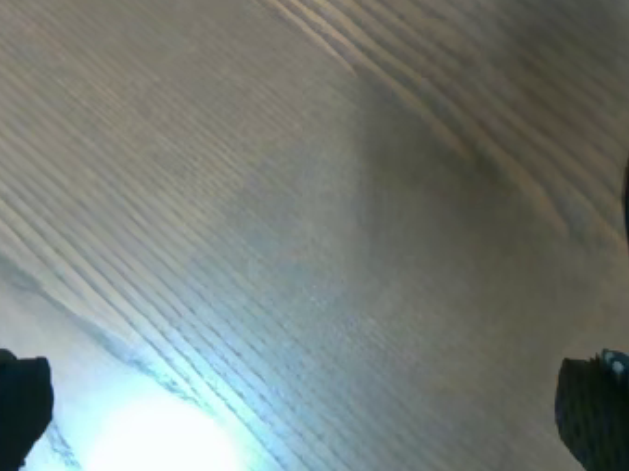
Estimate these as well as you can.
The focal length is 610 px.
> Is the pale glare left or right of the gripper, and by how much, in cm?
7.0 centimetres to the left.
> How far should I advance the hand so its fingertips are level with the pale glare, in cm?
13.2 centimetres.
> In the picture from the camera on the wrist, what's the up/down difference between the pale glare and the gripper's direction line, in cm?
18.4 centimetres down.
